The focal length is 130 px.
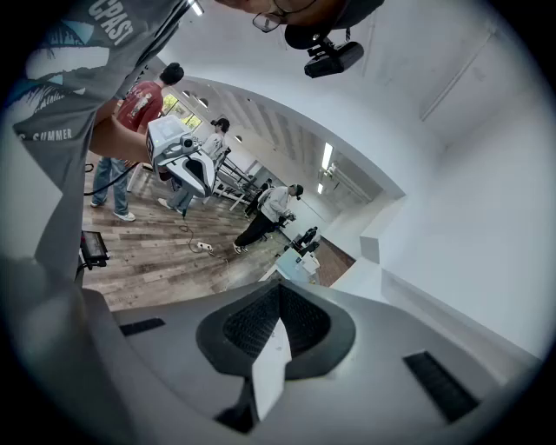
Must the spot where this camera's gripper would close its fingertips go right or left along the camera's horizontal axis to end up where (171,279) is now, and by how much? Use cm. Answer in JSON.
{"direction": "left", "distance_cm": 108.9}

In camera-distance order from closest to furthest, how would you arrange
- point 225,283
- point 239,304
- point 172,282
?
1. point 239,304
2. point 172,282
3. point 225,283

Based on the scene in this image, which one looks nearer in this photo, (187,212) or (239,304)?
(239,304)

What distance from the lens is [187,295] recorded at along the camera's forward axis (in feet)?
3.493

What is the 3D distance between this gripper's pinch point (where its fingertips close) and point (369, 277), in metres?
1.077

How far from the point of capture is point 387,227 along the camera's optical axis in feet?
2.700

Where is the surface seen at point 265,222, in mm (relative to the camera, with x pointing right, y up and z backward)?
(-259, -48, -2471)

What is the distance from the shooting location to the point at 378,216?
114.2 centimetres

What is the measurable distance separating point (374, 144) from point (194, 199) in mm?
3362

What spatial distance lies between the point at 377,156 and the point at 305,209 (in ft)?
15.182

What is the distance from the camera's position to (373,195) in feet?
9.025

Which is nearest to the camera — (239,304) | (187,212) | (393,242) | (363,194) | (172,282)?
(239,304)

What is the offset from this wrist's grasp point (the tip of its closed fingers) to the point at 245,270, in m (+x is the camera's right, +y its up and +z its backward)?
(-0.584, -0.847, -2.084)

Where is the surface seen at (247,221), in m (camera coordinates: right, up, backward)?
(-1.105, -0.058, -4.482)

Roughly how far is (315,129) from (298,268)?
5.896 feet

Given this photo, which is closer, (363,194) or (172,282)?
(172,282)

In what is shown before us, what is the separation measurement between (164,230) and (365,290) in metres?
2.284

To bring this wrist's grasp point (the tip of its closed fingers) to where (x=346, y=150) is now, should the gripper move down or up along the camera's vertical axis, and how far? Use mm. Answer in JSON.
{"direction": "up", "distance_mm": 725}

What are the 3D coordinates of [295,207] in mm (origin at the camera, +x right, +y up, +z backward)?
(719, 527, -5618)

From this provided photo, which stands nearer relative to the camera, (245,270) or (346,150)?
(346,150)

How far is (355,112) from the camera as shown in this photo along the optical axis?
38.97 inches

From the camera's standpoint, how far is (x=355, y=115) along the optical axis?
0.990 meters

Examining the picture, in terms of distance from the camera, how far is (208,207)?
3.064 meters

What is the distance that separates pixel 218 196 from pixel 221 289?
3469mm

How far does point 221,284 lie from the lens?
1.537 meters

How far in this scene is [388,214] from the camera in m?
0.965

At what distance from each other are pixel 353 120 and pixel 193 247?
2461 millimetres
